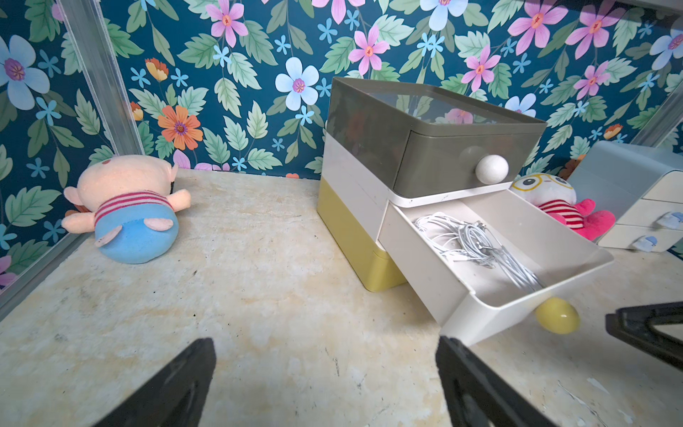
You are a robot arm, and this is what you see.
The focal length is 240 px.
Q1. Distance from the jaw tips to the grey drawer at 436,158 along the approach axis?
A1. Estimated 16.1 cm.

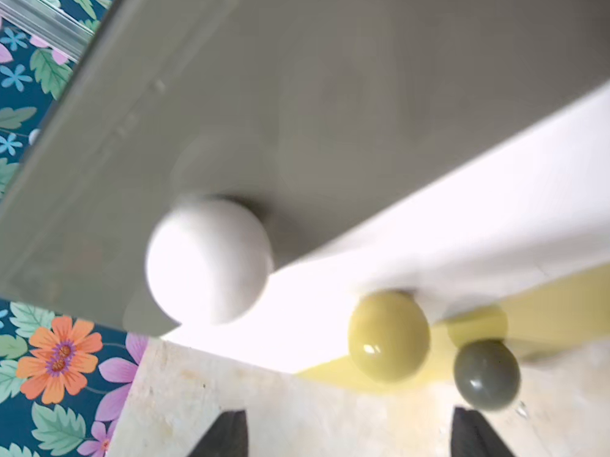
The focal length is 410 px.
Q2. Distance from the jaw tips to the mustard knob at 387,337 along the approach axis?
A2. Estimated 3.7 cm.

